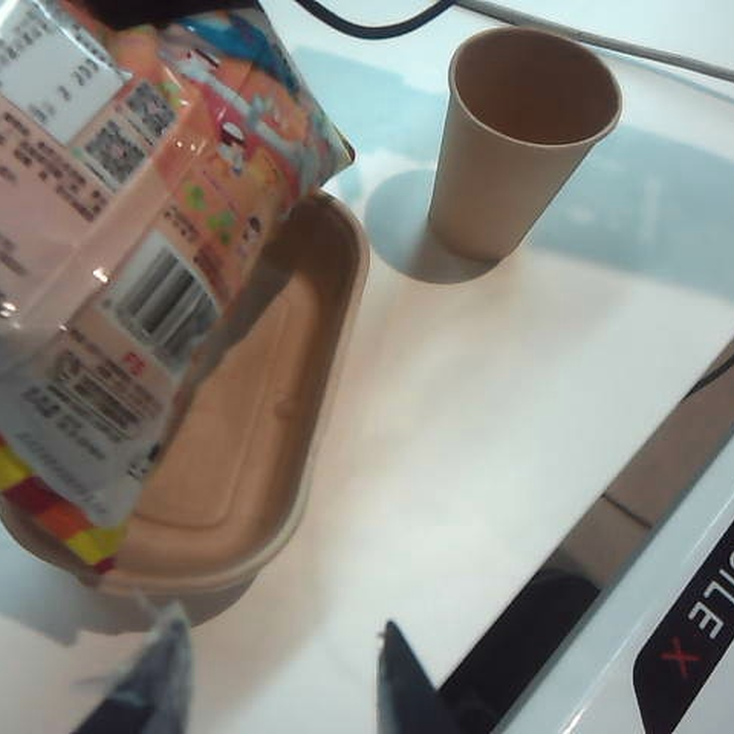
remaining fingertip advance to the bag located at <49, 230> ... 8.8cm
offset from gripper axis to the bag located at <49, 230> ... left by 6.0cm and up by 3.0cm
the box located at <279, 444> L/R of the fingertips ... left
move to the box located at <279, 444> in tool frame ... left by 2.4cm, down by 9.7cm and forward by 18.5cm
